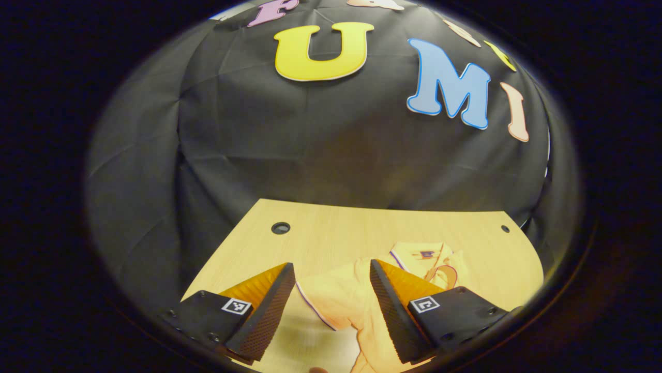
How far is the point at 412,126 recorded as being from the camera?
400 mm

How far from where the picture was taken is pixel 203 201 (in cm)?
61.8

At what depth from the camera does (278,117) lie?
1.450 feet

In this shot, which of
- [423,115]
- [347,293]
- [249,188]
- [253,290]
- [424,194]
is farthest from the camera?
[249,188]

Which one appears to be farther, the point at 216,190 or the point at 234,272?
the point at 216,190

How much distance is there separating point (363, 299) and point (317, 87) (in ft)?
1.944

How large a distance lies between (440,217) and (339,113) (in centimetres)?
50.0

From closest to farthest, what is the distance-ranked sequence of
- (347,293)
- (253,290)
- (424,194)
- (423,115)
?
1. (253,290)
2. (347,293)
3. (423,115)
4. (424,194)

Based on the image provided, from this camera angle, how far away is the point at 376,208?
55.4 centimetres

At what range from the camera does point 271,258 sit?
1.069ft

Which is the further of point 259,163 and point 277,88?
point 259,163

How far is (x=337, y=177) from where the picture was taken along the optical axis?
50.9 cm

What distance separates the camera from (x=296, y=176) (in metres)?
0.521

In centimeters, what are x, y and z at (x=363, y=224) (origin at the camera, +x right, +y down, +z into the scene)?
(9.3, 11.4, 46.0)

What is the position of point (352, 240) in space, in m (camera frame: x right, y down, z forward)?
(0.056, 0.147, 0.401)

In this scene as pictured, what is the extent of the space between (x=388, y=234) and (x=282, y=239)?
0.931 ft

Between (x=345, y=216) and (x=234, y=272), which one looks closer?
(x=234, y=272)

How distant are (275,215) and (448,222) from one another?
566 millimetres

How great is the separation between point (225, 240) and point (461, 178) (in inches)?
30.18

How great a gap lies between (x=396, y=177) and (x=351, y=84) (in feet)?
1.129

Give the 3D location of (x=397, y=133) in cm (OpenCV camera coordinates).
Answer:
(18.8, -17.9, 41.9)

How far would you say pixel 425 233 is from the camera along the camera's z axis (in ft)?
1.356

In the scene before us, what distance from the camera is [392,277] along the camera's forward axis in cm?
10.3
